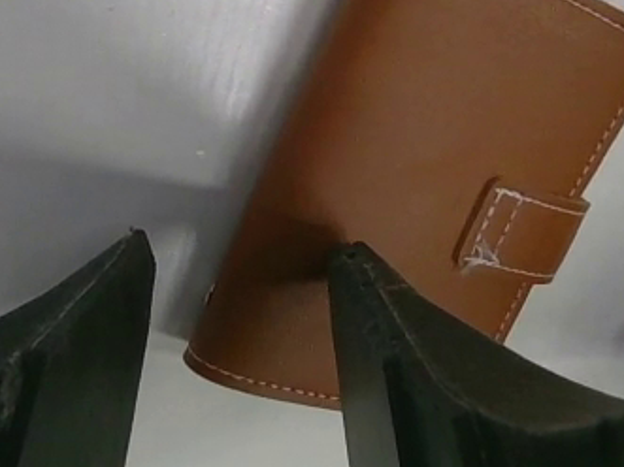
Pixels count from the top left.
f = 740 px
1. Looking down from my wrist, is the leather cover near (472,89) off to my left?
no
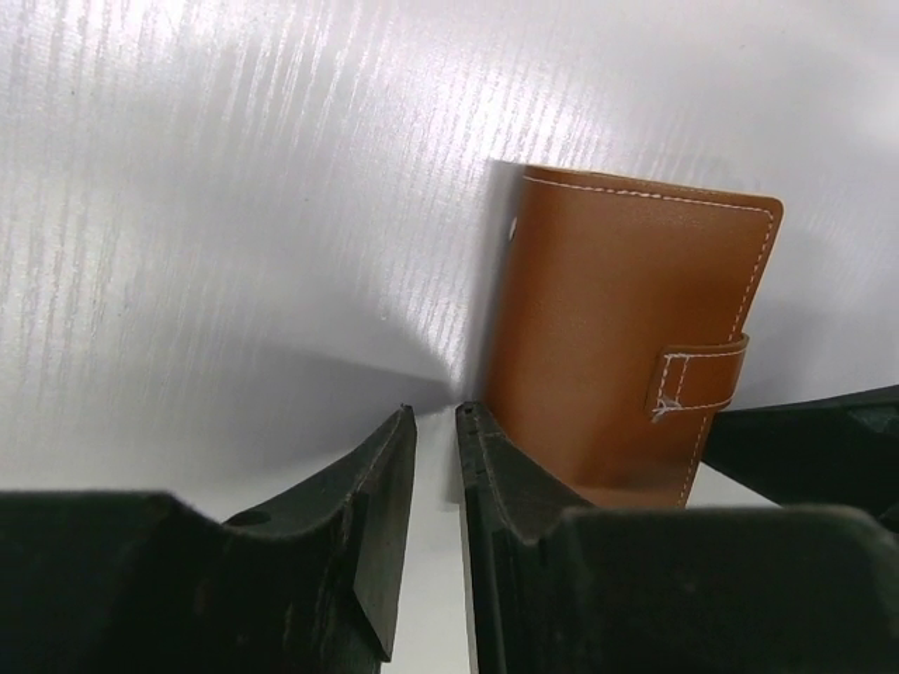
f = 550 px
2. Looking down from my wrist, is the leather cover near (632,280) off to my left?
no
